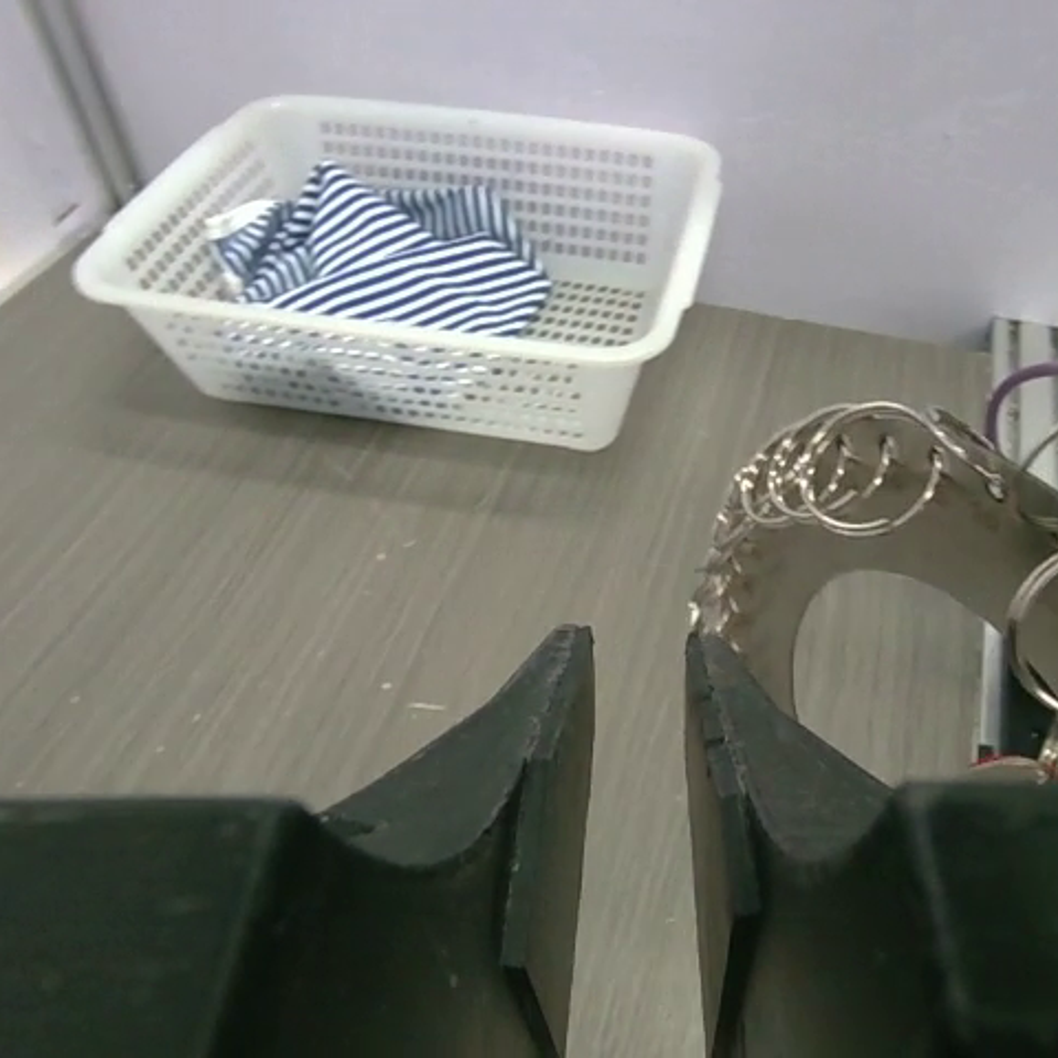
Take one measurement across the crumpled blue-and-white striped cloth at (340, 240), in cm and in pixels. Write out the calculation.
Real span ~ 22.7 cm
Edge pixels: (210, 221), (546, 271)
Span in the image = sqrt((546 - 210)**2 + (271 - 221)**2) = 340 px
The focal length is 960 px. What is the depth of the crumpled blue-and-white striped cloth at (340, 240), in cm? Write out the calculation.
Depth = focal length * real span / span in the image = 960 * 22.7 / 340 = 64.1 cm
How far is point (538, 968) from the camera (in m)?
0.08
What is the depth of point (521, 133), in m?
0.67
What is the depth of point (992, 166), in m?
0.63
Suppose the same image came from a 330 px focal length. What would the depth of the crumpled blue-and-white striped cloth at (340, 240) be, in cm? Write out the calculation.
Depth = focal length * real span / span in the image = 330 * 22.7 / 340 = 22.0 cm
